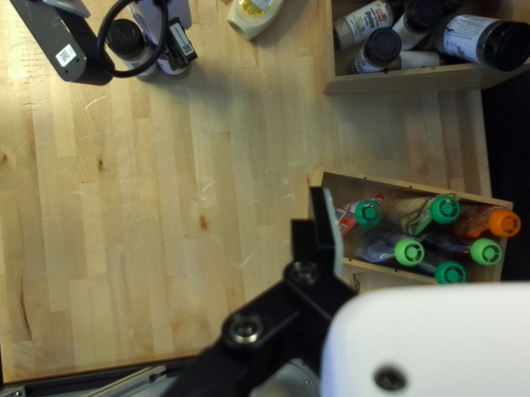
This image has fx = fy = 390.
<question>I'm wondering how far the bottle located at column 492, row 42 is from the orange cap located at column 504, row 221. (in inches)</question>
<answer>It's about 8.2 inches.</answer>
<question>Give me the range from the camera to the wooden box located at column 460, row 77. (in inches)</question>
<answer>Depth: 21.9 inches.</answer>
<question>Let's figure out how wide the orange cap located at column 504, row 221 is. (in inches)</question>
<answer>Around 1.4 inches, I'd say.</answer>
<question>Guess how far the orange cap located at column 504, row 221 is from the lens. (in inches)</question>
<answer>17.7 inches from the camera.</answer>
